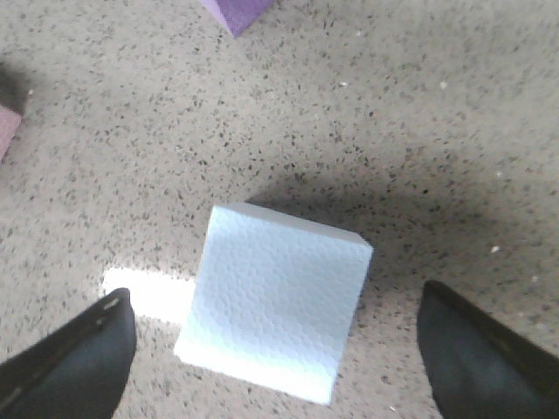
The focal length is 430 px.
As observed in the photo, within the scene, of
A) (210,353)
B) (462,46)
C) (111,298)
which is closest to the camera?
(111,298)

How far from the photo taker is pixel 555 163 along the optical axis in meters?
0.205

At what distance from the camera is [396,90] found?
21.0cm

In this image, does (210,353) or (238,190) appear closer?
(210,353)

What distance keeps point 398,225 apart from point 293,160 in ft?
0.200

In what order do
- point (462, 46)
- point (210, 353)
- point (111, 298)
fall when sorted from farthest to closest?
point (462, 46) > point (210, 353) > point (111, 298)

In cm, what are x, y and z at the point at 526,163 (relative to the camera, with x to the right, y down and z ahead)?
(11.8, -1.7, 20.6)

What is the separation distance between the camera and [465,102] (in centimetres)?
20.8

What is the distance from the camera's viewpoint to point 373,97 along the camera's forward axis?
211mm

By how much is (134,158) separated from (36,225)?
0.204ft

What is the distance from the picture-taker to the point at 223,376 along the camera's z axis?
218 millimetres

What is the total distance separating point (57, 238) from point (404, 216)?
176mm

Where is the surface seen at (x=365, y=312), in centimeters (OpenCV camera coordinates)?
(4.3, 5.6, 21.1)

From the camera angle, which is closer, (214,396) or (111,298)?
(111,298)

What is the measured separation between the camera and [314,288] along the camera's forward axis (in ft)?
0.480

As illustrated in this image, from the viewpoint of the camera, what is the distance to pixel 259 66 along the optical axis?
0.215 metres

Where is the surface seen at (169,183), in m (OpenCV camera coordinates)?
(-0.054, -0.008, 0.219)

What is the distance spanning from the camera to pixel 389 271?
211 millimetres

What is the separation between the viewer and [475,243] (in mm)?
208

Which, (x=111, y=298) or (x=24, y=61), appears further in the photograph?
(x=24, y=61)

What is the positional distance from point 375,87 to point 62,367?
0.179 metres

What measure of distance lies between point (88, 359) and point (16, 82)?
189 mm

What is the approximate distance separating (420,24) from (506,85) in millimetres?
50
